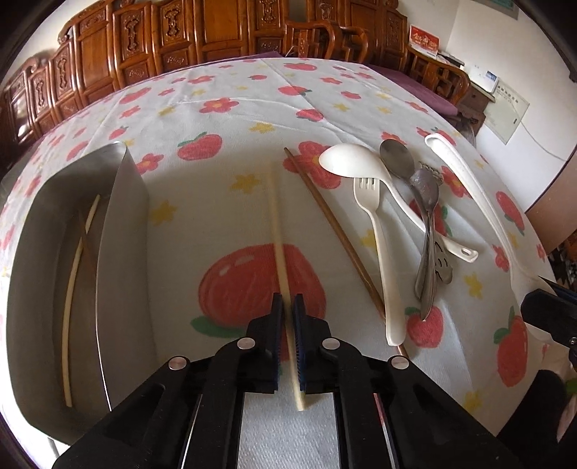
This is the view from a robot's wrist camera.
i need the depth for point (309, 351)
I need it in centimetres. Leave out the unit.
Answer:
7.7
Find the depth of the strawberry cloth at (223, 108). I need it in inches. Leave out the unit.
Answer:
9.8
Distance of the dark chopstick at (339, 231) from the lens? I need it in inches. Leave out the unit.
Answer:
6.1
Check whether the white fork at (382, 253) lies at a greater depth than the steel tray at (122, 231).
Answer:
yes
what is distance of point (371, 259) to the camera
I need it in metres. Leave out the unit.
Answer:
0.150
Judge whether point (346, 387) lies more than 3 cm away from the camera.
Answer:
yes
